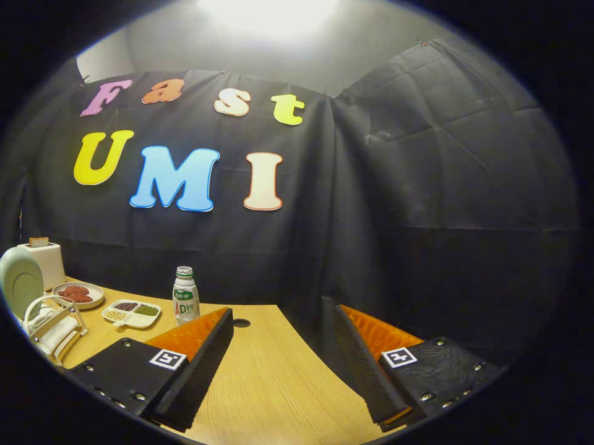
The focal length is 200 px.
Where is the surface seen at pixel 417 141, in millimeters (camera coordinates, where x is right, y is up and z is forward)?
(447, 346, 591)

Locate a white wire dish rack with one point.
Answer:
(53, 324)

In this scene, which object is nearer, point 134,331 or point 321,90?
point 134,331

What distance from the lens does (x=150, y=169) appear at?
67.4 centimetres

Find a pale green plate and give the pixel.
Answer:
(20, 278)

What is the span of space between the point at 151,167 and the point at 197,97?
506 millimetres

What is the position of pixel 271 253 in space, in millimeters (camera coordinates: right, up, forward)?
(-110, -154, 859)

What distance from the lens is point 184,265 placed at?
0.715m

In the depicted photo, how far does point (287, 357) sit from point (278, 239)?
58.7 centimetres

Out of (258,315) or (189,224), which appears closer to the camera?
(258,315)

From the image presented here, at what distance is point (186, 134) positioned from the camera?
29.35 inches

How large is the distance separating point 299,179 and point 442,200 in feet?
2.060

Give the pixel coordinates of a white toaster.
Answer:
(44, 259)

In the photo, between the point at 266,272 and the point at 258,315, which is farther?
the point at 266,272

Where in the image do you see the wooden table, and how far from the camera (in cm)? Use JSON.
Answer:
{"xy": [268, 376], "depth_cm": 26.9}

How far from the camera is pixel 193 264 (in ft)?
2.401

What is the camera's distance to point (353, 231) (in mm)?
795

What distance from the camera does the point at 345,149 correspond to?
92.0 cm

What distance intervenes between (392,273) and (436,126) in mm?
632

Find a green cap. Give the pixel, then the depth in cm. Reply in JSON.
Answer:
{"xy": [184, 274], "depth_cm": 38.5}

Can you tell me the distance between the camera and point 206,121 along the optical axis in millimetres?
788

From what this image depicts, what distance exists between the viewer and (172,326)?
405 millimetres
